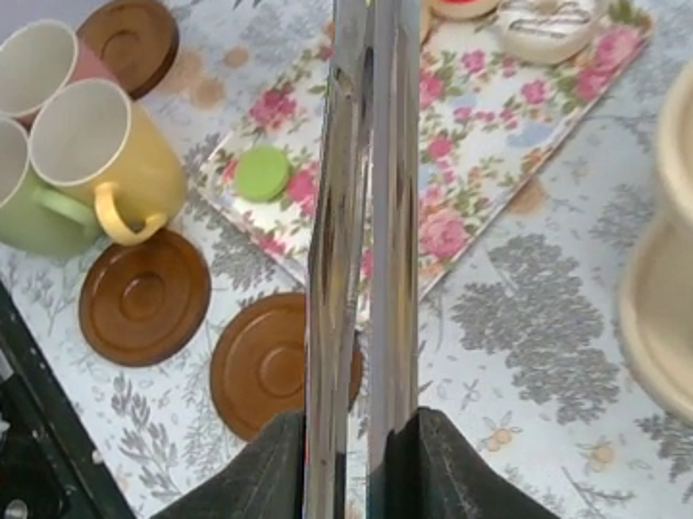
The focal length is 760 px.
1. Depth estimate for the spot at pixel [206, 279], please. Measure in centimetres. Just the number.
56.9
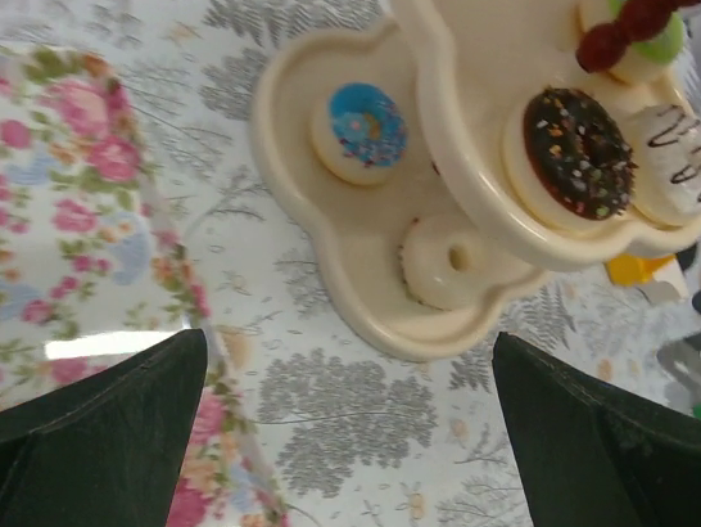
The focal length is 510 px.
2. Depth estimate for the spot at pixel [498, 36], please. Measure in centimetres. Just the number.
26.5
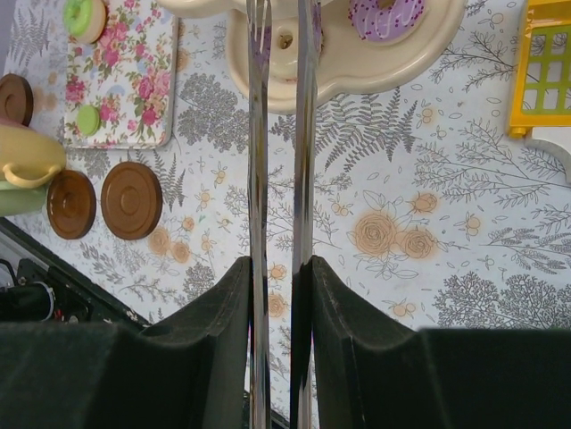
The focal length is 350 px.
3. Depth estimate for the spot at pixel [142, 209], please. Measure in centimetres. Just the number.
47.5
